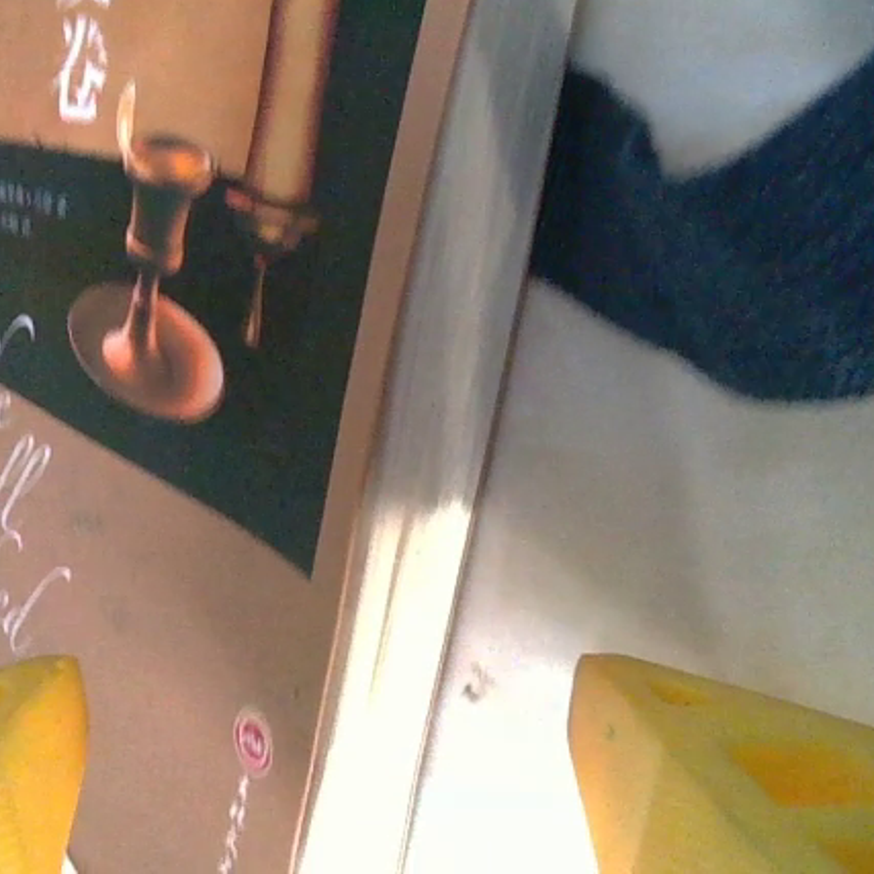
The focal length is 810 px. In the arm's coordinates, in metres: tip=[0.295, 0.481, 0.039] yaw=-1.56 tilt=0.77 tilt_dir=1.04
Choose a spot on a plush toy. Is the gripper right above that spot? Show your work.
Plush toy: at (803, 269)
Going straight down, the gripper lands at: (332, 694)
Gap right in the picture ≈ 0.042 m
Gap up in the picture ≈ 0.049 m
Picture right, in the arm's axes = (cos(yaw), sin(yaw)) = (cos(-1.56), sin(-1.56)) = (0.011, -1.000)
Picture up, in the arm's axes = (-sin(yaw), cos(yaw)) = (1.000, 0.011)
Move = gap right × picture right + gap up × picture up = 0.042 × (0.011, -1.000) + 0.049 × (1.000, 0.011) = (0.049, -0.041) m
New position = tip + move = (0.295, 0.481) + (0.049, -0.041) = (0.344, 0.440) m
Length of the move = √(0.049² + (-0.041)²) = 0.064 m
Lined up (within 0.02 m)? 0.064 ≥ 0.02, so no
